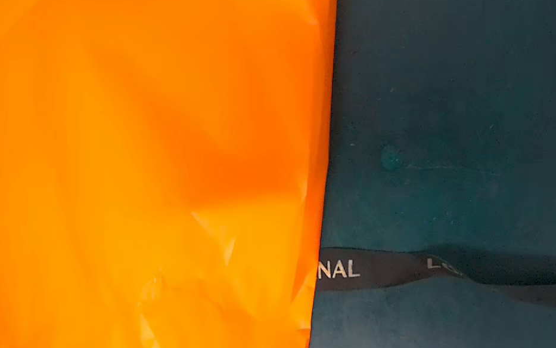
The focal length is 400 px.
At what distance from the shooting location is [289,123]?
0.25 metres

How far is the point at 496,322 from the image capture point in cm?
23.8

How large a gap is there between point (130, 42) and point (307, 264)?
0.568ft

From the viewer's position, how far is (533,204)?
0.24 m

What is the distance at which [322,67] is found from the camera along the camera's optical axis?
24.9 centimetres

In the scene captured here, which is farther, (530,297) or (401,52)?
(401,52)

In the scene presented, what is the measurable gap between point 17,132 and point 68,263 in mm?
92

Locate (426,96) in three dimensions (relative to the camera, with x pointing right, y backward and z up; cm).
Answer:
(10.0, -26.4, 4.8)

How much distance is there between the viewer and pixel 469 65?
26.1cm

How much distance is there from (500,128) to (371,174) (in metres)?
0.09

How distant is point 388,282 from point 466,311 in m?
0.05

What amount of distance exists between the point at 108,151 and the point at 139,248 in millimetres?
60

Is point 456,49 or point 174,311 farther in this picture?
point 456,49

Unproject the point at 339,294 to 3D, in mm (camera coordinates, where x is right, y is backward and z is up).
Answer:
(40, -258, -73)

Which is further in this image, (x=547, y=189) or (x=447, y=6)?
(x=447, y=6)

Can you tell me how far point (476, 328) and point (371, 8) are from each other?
0.21 meters

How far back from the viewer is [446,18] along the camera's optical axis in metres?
0.27

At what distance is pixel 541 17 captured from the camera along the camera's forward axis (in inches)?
10.09

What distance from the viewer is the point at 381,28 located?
27.6 cm

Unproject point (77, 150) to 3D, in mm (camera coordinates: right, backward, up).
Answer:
(-127, -258, 14)

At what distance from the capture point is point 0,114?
276mm
